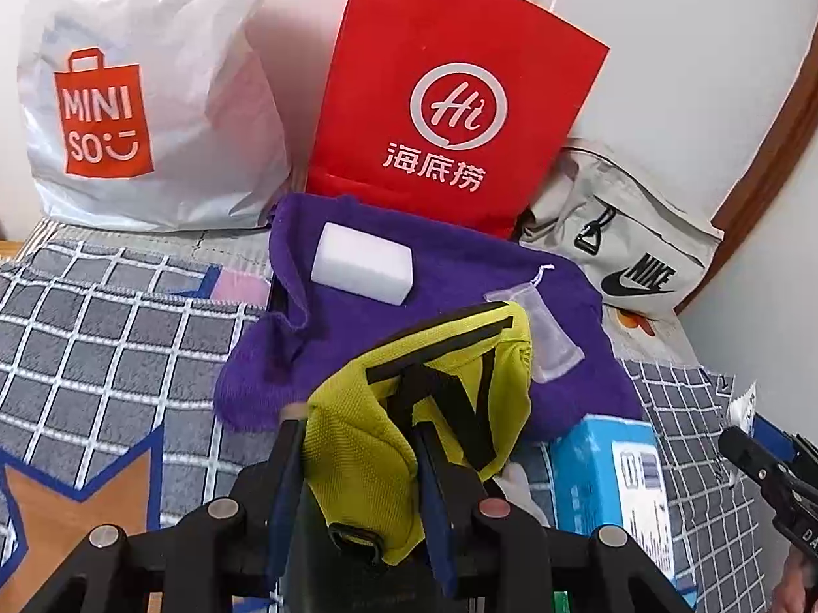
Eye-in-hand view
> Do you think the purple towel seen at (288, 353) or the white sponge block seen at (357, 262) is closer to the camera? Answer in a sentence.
Between the purple towel seen at (288, 353) and the white sponge block seen at (357, 262), the one closer to the camera is the purple towel.
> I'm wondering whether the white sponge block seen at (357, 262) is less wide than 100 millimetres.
yes
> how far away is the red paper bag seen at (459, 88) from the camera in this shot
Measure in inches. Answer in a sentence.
In this image, the depth of the red paper bag seen at (459, 88) is roughly 11.2 inches.
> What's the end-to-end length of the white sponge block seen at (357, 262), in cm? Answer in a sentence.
The span of the white sponge block seen at (357, 262) along its longest direction is 8.1 centimetres.
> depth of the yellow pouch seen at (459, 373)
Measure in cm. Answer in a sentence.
The depth of the yellow pouch seen at (459, 373) is 13.5 centimetres.
